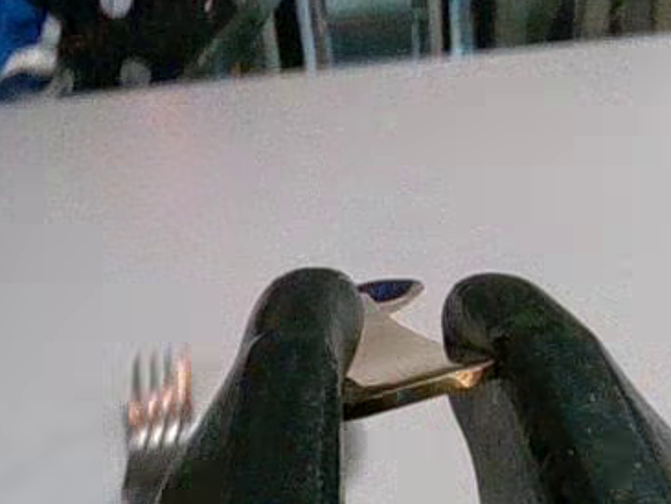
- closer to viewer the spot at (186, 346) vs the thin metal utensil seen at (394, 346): thin metal utensil seen at (394, 346)
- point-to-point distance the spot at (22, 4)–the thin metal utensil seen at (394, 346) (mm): 981
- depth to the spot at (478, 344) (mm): 89
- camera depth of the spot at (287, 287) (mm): 90
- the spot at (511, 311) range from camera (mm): 86
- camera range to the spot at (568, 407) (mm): 68
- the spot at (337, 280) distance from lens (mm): 94
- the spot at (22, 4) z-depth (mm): 939
